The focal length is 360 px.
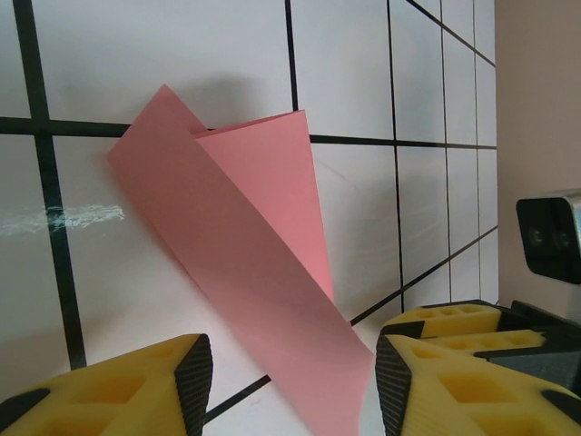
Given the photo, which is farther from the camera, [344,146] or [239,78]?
[344,146]

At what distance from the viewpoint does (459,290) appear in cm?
34.7

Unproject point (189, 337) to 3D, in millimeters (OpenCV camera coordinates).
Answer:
(-24, 28, 87)

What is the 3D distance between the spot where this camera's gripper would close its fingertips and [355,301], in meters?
0.115

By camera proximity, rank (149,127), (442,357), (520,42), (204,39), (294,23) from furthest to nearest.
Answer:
(520,42)
(294,23)
(204,39)
(149,127)
(442,357)

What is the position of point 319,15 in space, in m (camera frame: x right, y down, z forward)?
(0.015, -0.099, 0.173)

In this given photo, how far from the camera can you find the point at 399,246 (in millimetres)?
245

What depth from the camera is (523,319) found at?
0.583 feet

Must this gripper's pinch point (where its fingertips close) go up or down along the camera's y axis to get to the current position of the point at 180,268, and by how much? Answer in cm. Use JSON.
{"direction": "up", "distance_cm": 1.8}

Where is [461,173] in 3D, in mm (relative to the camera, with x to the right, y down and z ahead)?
(167, -45, 345)

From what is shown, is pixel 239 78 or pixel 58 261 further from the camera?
pixel 239 78

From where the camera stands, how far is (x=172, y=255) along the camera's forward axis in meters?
0.118

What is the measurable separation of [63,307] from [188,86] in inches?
3.05

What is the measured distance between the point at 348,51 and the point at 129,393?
186 millimetres

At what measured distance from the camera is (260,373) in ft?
0.487

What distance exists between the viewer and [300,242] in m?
0.157

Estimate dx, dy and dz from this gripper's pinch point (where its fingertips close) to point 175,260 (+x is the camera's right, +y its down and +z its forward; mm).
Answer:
(-39, -21, 25)

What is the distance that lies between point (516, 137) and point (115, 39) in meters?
0.531

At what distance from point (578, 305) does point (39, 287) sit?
60.9 centimetres

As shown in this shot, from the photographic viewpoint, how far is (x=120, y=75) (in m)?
0.104

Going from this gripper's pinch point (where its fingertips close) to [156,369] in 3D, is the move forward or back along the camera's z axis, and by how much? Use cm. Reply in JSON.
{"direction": "back", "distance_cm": 2.2}

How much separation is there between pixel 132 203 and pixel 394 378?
0.281 ft

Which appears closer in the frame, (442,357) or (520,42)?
(442,357)

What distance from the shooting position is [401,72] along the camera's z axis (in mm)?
243

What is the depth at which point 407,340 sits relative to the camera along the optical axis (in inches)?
3.34

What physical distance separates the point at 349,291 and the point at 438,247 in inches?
5.55

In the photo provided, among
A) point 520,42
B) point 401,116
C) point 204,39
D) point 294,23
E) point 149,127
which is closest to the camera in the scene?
point 149,127
